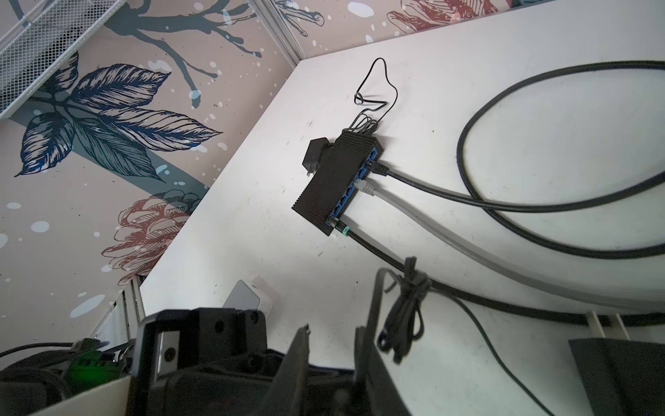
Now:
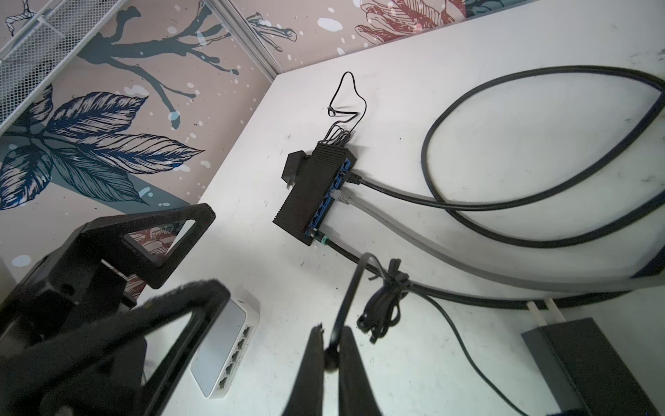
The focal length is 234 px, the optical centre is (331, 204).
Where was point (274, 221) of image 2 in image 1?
[293, 207]
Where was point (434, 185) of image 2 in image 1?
[471, 182]
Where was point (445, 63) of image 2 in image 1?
[487, 55]
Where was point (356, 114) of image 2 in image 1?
[385, 104]
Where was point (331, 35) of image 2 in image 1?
[360, 21]
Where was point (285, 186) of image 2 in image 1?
[305, 173]
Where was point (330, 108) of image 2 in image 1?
[358, 95]
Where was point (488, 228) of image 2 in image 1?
[532, 232]
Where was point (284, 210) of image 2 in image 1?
[304, 197]
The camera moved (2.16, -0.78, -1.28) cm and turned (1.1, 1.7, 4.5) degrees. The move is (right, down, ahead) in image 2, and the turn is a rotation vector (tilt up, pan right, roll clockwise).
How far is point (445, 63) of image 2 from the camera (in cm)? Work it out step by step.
Same point in image 1: (487, 55)
Lens distortion: small, but non-square pixels can throw off triangulation
Depth ≈ 34.5 cm
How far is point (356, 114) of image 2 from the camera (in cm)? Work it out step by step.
Same point in image 1: (385, 104)
Lens distortion: small
With the camera's turn undone = (385, 104) rotated by (-1.1, -1.7, -4.5) degrees = (370, 106)
Parallax in x = 370 − 356 = 14 px
Pixels from centre = 370 − 331 = 39 px
Depth = (focal length × move right − pixels from centre × move ahead) ÷ parallax = (234 × 2.16 − 39 × (-1.28)) ÷ 14 = (505.44 − (-49.92)) ÷ 14 = 555.36 ÷ 14 = 39.7 cm
